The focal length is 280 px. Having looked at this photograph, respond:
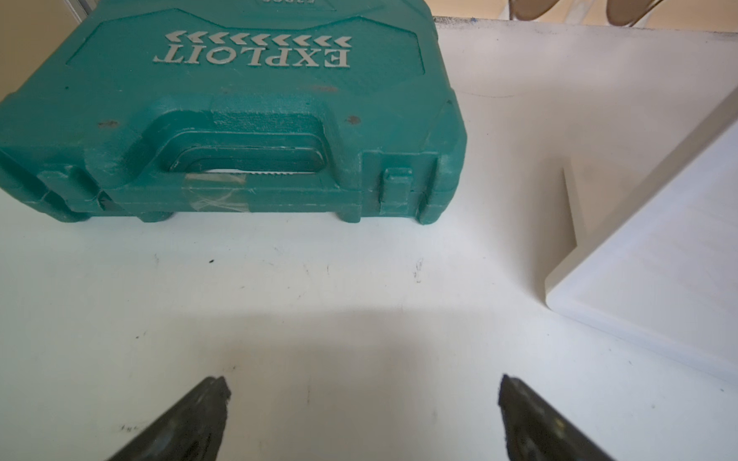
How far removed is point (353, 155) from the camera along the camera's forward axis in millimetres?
139

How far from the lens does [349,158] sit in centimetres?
13.9

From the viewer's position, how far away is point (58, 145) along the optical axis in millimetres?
128

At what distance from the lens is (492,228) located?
18.6 centimetres

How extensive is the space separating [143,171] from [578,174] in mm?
289

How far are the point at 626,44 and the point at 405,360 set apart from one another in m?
0.44

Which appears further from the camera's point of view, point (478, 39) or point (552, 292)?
point (478, 39)

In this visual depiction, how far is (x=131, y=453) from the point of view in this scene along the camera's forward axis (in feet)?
0.20

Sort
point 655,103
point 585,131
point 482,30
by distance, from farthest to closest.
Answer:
point 482,30
point 655,103
point 585,131

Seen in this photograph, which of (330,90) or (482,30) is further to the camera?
(482,30)

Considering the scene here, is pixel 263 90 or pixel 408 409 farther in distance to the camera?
pixel 263 90

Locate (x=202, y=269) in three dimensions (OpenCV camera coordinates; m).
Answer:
(-0.096, 0.021, 0.158)

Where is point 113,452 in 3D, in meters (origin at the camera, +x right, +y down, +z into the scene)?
(-0.109, 0.089, 0.115)

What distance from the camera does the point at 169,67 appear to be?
161 millimetres

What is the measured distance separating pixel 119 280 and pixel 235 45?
149 mm

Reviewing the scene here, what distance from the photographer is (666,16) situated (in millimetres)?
378

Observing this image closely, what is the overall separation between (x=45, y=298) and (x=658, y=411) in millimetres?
319

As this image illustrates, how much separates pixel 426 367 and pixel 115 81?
0.733 feet

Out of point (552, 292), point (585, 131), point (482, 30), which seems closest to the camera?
point (552, 292)

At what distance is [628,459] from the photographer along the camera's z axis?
5.00 inches

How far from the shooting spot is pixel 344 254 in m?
0.17

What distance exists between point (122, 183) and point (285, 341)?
0.11m

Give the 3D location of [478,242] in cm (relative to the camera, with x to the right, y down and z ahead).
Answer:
(7.0, 0.8, 18.0)
